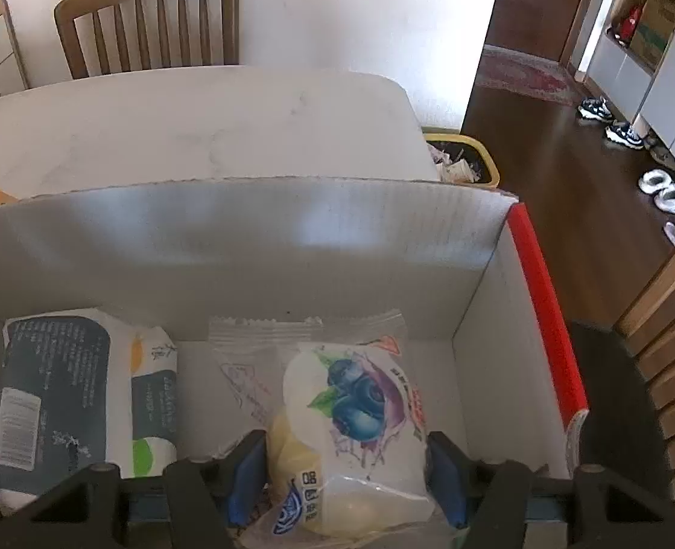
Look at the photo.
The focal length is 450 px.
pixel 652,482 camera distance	0.483 m
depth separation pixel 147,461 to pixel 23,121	0.253 m
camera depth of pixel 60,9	0.772 m
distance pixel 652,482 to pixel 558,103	2.205 m
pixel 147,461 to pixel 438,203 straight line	0.158 m
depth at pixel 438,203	0.176 m
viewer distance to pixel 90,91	0.446 m
